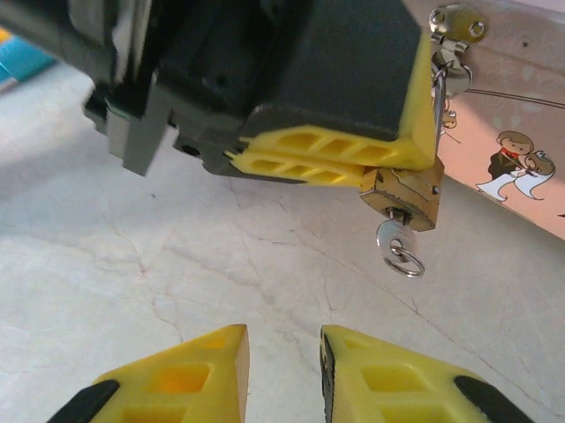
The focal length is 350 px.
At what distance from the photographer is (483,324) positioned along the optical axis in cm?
15.3

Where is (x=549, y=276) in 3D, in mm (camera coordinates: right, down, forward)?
(126, 29, 159)

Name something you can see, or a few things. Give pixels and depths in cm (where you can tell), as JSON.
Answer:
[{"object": "small wire ring", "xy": [407, 263]}, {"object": "key", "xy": [389, 235], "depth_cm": 11.1}, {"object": "padlock", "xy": [407, 197], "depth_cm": 10.9}]

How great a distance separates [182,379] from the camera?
73 millimetres

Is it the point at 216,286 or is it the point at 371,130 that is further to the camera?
the point at 216,286

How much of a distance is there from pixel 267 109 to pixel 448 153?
0.129 meters

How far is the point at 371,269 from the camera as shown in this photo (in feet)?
0.579

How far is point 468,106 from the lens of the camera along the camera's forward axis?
14.4cm

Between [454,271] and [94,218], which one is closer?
[454,271]

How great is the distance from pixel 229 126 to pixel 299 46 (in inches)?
0.90

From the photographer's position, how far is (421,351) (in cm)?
15.2

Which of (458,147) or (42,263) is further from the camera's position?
(42,263)

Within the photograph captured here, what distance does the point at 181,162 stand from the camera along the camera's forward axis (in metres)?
0.243

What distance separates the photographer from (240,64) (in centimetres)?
7.2

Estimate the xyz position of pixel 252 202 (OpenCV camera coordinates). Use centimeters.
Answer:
(-1.6, -0.6, 21.3)

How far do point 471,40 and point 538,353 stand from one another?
130 mm

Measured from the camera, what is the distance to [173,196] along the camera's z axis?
8.96 inches

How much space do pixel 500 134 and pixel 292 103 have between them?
0.387ft
